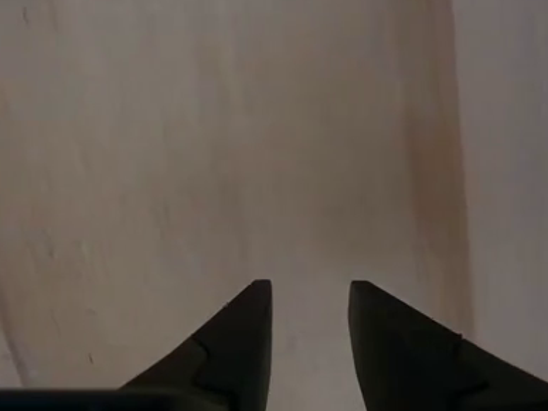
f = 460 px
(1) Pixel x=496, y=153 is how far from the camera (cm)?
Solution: About 11.7 cm from the camera.
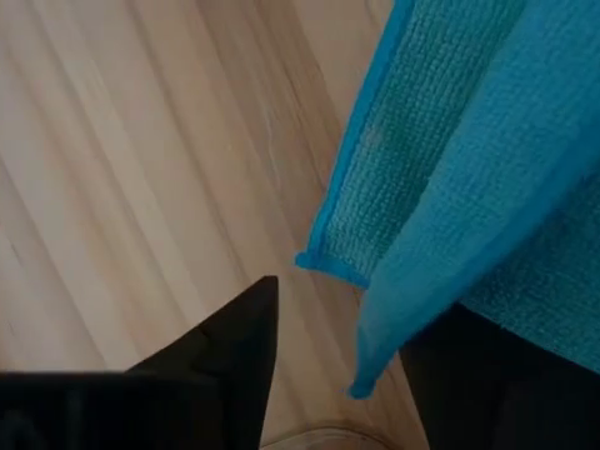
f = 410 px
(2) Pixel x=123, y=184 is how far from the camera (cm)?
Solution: About 14.5 cm from the camera.
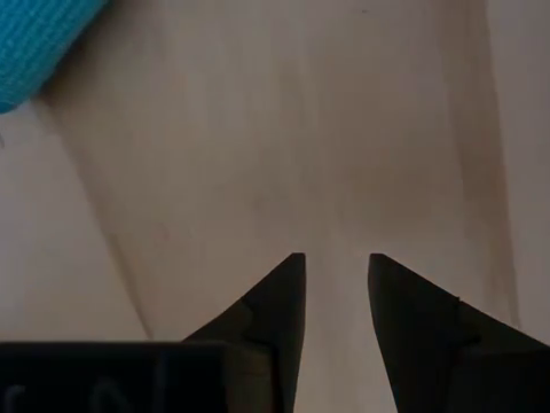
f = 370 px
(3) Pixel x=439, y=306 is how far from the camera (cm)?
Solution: About 6.8 cm from the camera.
